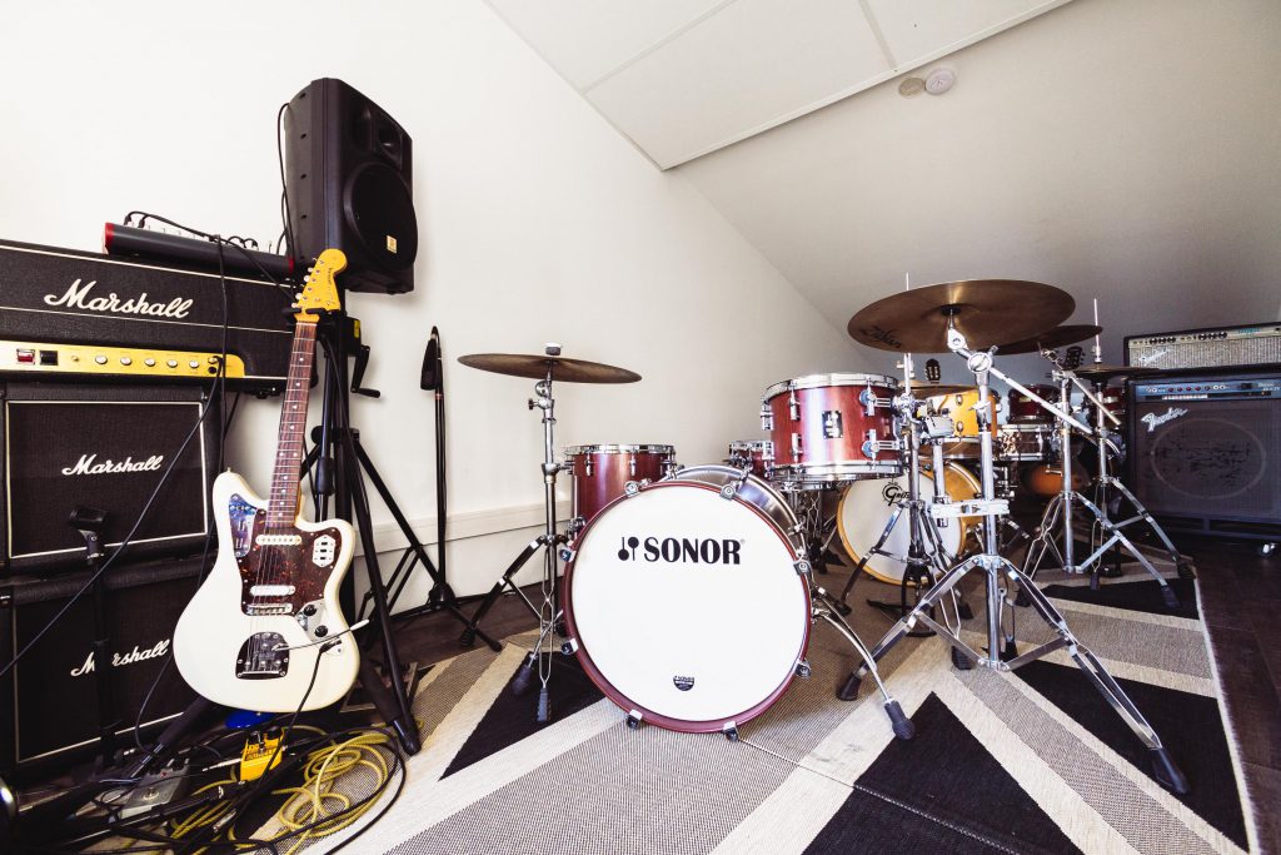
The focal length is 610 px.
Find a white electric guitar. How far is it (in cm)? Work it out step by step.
Pixel: (273, 570)
Edge pixels: (258, 707), (327, 250)
Span in the image = √((327 − 258)² + (707 − 250)²) = 462 px
Actual span ≈ 91.6 cm
Depth = focal length × actual span / span in the image = 610 × 91.6 / 462 = 120.9 cm
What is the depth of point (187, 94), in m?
1.607
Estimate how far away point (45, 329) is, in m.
1.161
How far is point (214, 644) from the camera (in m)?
1.173
